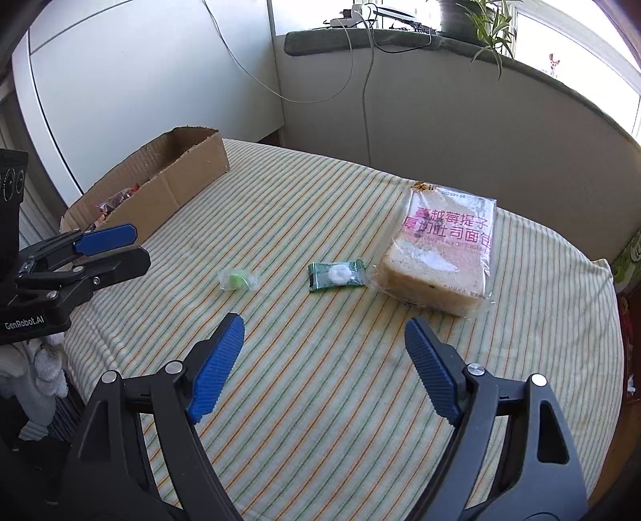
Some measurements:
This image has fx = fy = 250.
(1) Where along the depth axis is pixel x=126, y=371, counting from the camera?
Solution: Close to 15 centimeters.
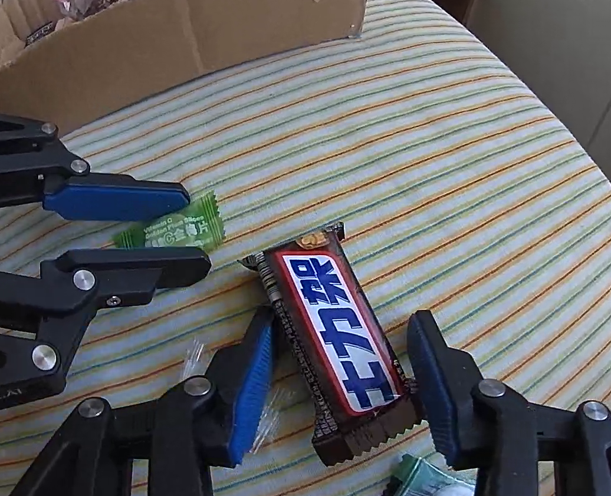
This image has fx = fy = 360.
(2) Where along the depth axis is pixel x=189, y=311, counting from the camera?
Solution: Close to 13 centimeters.
